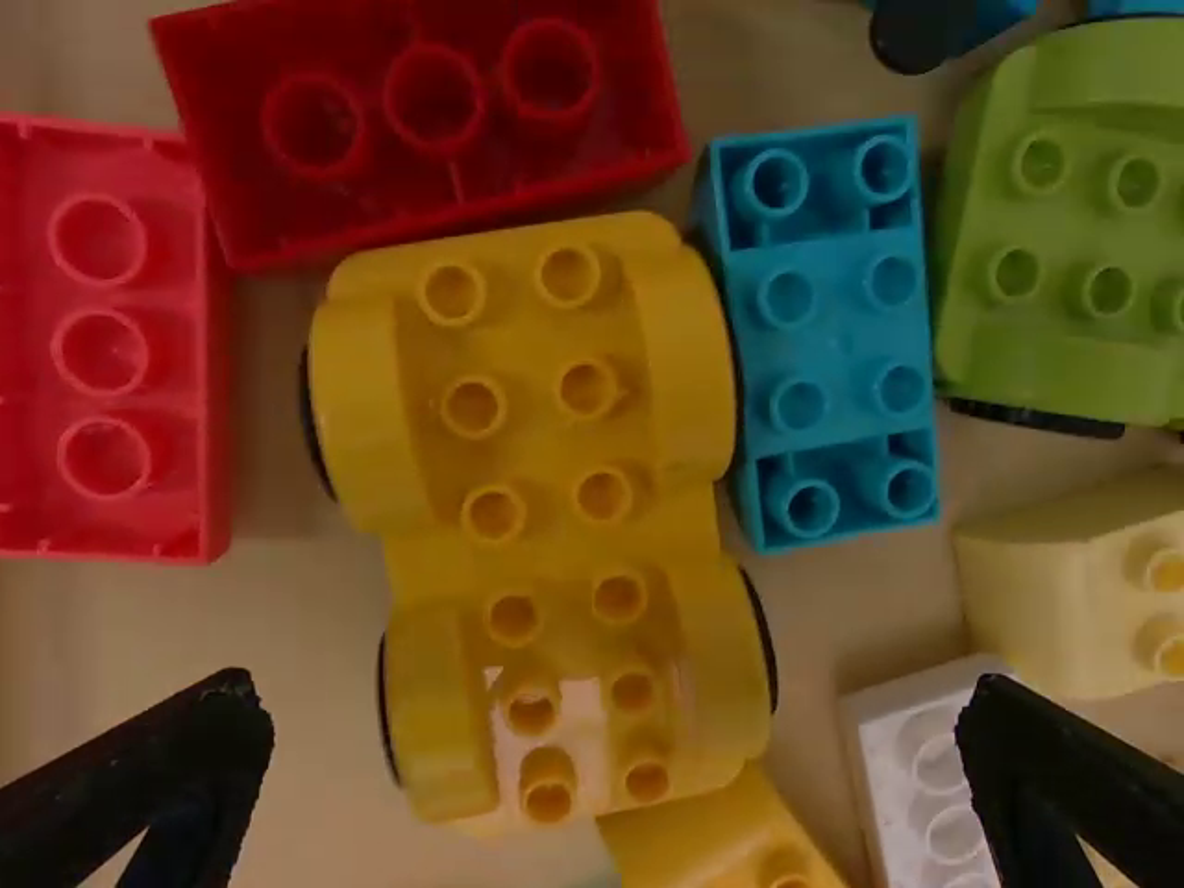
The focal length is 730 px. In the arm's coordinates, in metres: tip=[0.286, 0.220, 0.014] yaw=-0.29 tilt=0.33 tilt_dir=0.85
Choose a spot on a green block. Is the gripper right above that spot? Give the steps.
Green block: at (1059, 258)
Spot straight below the gripper: (594, 652)
Error right in the image ≈ 0.074 m
Error up in the image ≈ 0.061 m
Image right, in the arm's axes = (cos(yaw), sin(yaw)) = (cos(-0.29), sin(-0.29)) = (0.958, -0.286)
Image up, in the arm's axes = (-sin(yaw), cos(yaw)) = (0.286, 0.958)
Move = error right · image right + error up · image up = 0.074 · (0.958, -0.286) + 0.061 · (0.286, 0.958) = (0.088, 0.037) m
New position = tip + move = (0.286, 0.220) + (0.088, 0.037) = (0.374, 0.257) m
Length of the move = √(0.088² + 0.037²) = 0.095 m
Lined up (within 0.02 m)? 0.095 ≥ 0.02, so no
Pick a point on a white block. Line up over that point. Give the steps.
White block: at (922, 831)
Spot straight below the gripper: (594, 652)
Error right in the image ≈ 0.065 m
Error up in the image ≈ -0.046 m
Image right, in the arm's axes = (cos(yaw), sin(yaw)) = (cos(-0.29), sin(-0.29)) = (0.958, -0.286)
Image up, in the arm's axes = (-sin(yaw), cos(yaw)) = (0.286, 0.958)
Move = error right · image right + error up · image up = 0.065 · (0.958, -0.286) + (-0.046) · (0.286, 0.958) = (0.049, -0.063) m
New position = tip + move = (0.286, 0.220) + (0.049, -0.063) = (0.335, 0.157) m
Length of the move = √(0.049² + (-0.063)²) = 0.080 m
Lined up to begin with (within 0.02 m)? 0.080 ≥ 0.02, so no
